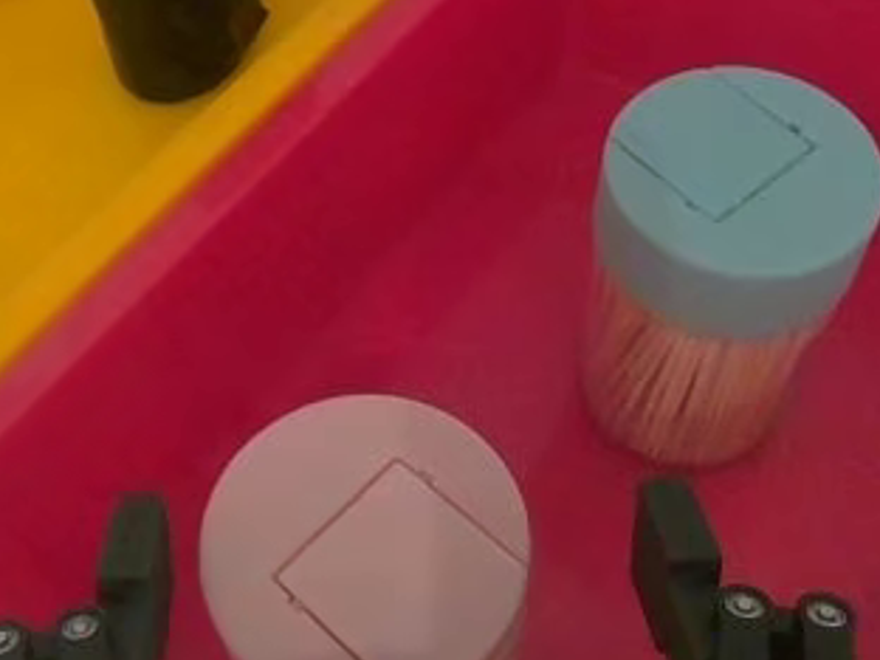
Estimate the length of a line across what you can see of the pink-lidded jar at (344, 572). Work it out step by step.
True size ≈ 5.3 cm
Edge pixels: (201, 572), (528, 572)
Size in pixels = 528 − 201 = 327 px
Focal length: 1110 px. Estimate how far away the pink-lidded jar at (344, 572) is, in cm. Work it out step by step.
Depth = focal length × true size ÷ size in pixels = 1110 × 5.3 ÷ 327 = 18.0 cm
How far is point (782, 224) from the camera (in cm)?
21.4
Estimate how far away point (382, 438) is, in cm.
19.1
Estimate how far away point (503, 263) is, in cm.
31.7
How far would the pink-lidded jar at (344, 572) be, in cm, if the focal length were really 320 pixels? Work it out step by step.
Depth = focal length × true size ÷ size in pixels = 320 × 5.3 ÷ 327 = 5.2 cm
